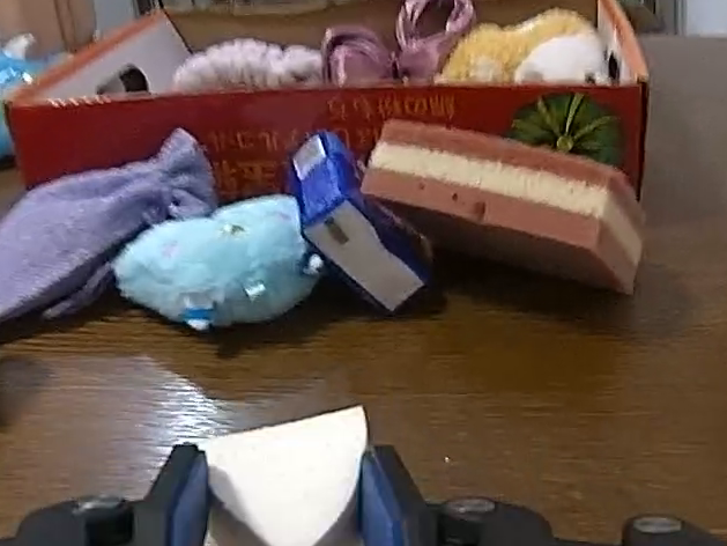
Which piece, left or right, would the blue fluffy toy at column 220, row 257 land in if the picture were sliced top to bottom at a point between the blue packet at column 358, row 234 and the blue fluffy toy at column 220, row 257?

left

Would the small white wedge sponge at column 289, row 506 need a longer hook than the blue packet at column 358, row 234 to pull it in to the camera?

no

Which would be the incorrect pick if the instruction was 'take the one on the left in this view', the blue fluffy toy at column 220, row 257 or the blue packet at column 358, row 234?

the blue packet

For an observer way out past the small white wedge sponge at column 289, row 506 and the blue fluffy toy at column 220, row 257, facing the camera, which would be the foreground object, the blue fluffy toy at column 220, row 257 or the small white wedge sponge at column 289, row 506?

the blue fluffy toy

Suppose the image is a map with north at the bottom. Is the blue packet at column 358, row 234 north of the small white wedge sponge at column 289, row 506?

no

